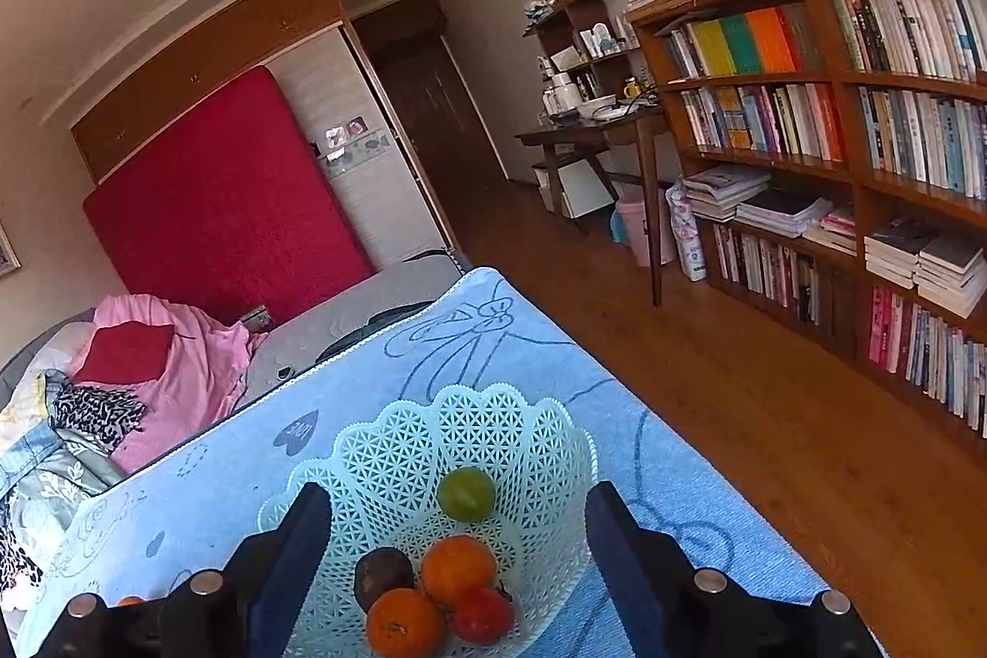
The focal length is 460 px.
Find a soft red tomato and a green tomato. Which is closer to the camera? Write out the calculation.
Soft red tomato: pixel (482, 617), depth ≈ 19.2 cm
Green tomato: pixel (465, 492), depth ≈ 26.6 cm
Comparison: 19.2 < 26.6
Closer: soft red tomato
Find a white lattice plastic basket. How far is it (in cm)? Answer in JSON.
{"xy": [382, 476], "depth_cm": 32.0}
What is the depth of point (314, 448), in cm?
43.8
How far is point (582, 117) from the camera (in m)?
1.756
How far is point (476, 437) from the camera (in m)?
0.304
